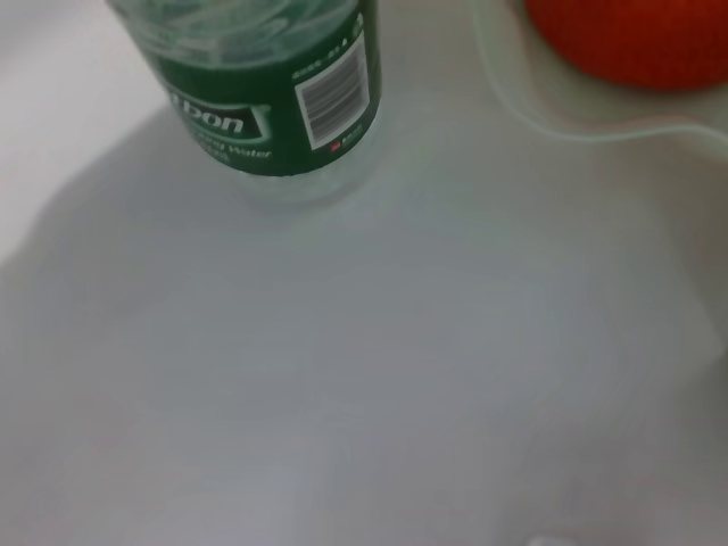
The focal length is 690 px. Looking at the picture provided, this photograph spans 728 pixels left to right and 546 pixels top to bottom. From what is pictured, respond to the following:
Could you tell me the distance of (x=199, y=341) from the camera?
0.207 metres

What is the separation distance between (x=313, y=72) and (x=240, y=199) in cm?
7.8

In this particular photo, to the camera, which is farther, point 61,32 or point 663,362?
point 61,32

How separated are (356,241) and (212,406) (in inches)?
2.59

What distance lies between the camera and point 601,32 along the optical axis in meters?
0.199

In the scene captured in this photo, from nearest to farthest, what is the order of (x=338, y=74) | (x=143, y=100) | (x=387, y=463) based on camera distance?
1. (x=338, y=74)
2. (x=387, y=463)
3. (x=143, y=100)

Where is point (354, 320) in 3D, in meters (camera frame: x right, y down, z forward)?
(-0.005, 0.014, 0.208)

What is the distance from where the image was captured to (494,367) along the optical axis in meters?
0.202

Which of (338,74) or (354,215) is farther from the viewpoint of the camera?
(354,215)

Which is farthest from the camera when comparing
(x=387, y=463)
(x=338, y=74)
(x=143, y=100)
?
(x=143, y=100)

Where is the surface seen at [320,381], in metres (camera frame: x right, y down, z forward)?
(-0.015, 0.032, 0.203)

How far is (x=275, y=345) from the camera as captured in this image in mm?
206

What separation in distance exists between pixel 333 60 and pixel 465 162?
8.0 cm

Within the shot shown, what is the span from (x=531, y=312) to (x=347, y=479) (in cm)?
7.3

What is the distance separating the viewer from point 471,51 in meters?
0.232

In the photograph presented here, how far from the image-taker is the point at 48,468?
0.652 feet

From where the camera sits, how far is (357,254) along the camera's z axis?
21.4cm

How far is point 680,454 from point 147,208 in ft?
0.574

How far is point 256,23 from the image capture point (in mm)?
133

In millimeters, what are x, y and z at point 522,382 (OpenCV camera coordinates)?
(44, 31, 201)

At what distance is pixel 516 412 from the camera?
0.652 feet

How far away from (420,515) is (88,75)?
178mm
